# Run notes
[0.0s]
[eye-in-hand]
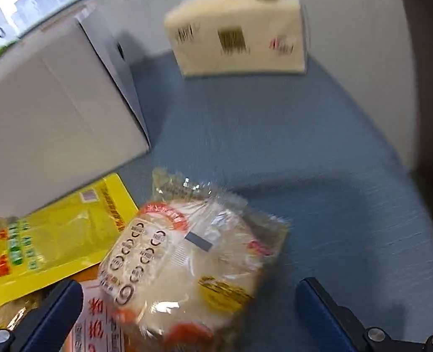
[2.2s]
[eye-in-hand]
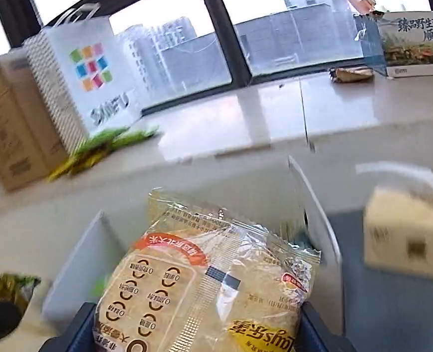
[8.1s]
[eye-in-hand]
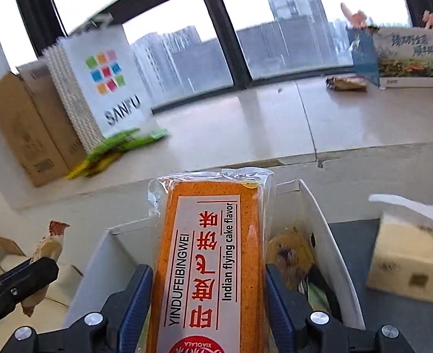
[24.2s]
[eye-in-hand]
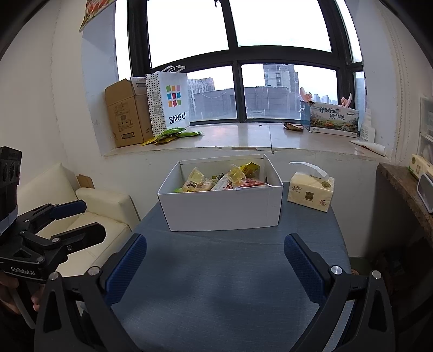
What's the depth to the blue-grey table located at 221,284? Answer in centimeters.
28.3 cm
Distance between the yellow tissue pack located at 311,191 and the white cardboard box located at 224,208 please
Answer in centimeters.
25.1 cm
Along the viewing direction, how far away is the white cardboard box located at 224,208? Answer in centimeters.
37.8 cm
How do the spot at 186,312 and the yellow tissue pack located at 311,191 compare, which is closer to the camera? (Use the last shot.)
The spot at 186,312
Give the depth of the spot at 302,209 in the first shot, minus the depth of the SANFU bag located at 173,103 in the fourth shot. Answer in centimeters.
-78.9 cm
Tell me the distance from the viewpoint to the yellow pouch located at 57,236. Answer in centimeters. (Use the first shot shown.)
13.0 cm
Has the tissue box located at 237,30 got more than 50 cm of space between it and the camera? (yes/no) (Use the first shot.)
No
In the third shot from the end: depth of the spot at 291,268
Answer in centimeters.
10.9 cm
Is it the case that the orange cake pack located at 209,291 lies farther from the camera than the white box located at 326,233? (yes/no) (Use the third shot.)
No
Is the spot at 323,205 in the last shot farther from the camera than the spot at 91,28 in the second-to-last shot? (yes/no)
No
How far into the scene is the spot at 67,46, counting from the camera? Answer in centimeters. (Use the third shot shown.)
57.1 cm
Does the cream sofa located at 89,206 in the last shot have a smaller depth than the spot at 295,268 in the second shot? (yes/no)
No
